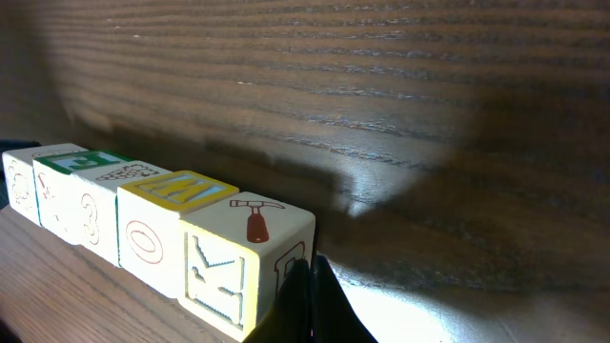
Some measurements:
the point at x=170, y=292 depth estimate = 9.7 centimeters
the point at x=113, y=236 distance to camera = 10.7 centimeters
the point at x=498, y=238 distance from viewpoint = 7.9 centimeters
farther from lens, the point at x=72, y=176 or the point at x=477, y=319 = The point at x=72, y=176
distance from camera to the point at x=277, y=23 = 9.8 centimeters
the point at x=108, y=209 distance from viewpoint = 10.6 centimeters
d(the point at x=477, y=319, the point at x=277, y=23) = 10.5 centimeters
